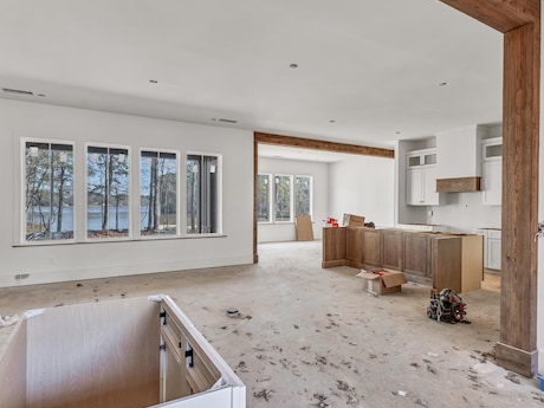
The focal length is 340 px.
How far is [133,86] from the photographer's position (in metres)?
4.67

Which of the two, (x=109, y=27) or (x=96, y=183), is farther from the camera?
(x=96, y=183)

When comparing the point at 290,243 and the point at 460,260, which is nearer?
the point at 460,260

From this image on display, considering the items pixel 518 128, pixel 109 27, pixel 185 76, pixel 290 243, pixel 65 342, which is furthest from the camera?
pixel 290 243

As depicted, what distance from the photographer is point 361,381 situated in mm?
2462

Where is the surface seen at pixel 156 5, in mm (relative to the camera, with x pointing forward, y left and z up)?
(2748, 888, 1541)

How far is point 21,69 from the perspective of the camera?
4110 mm

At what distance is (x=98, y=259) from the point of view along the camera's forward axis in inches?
235

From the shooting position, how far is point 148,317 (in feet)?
6.59

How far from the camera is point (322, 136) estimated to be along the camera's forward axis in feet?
25.6

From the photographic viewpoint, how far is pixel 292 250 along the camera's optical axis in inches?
372

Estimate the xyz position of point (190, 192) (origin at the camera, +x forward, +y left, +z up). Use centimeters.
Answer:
(684, 157, 23)

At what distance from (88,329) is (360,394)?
1745 millimetres

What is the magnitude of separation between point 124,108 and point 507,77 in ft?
17.3

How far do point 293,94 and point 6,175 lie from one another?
4.43 m

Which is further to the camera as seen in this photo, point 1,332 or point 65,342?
point 1,332

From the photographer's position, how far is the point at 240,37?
10.5 ft

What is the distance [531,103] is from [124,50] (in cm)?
364

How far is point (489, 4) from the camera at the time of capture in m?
2.24

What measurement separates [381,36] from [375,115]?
114 inches

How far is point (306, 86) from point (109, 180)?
3782mm

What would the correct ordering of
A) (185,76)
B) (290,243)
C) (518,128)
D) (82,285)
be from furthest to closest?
(290,243) > (82,285) > (185,76) > (518,128)

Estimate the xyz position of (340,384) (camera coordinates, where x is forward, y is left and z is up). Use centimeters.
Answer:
(242, -49, -130)
